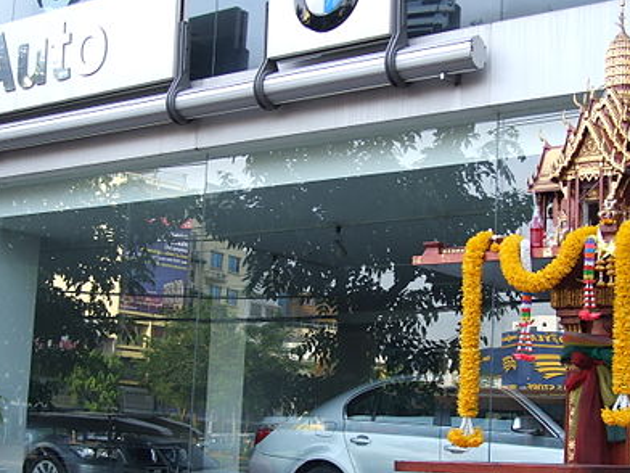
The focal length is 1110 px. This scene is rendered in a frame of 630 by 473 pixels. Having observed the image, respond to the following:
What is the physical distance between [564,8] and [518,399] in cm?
255

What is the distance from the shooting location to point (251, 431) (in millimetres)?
8501

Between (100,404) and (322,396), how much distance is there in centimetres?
245

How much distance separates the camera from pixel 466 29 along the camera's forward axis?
7.50m

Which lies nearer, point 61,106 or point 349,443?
point 349,443

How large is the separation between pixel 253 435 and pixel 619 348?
4049 mm

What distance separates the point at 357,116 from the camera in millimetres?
7883

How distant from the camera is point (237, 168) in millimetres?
8840

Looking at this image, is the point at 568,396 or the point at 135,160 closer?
the point at 568,396

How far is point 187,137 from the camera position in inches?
350

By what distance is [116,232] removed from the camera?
9.77 m

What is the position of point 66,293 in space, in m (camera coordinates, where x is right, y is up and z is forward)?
(-2.28, -0.53, 10.28)

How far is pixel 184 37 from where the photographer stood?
875cm

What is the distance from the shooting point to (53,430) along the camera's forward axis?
10057 mm

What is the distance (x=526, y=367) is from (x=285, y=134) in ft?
8.49

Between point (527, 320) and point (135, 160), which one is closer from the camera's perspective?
point (527, 320)

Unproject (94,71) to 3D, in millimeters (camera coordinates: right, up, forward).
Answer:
(-1793, 1336, 9178)

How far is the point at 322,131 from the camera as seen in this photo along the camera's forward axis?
26.5ft

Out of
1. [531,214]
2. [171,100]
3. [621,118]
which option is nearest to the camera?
[621,118]

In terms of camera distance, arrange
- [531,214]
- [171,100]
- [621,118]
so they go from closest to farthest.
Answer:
[621,118]
[531,214]
[171,100]

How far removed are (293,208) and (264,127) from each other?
653 millimetres

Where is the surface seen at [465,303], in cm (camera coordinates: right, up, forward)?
(77, -34, 563)

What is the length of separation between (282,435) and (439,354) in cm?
148
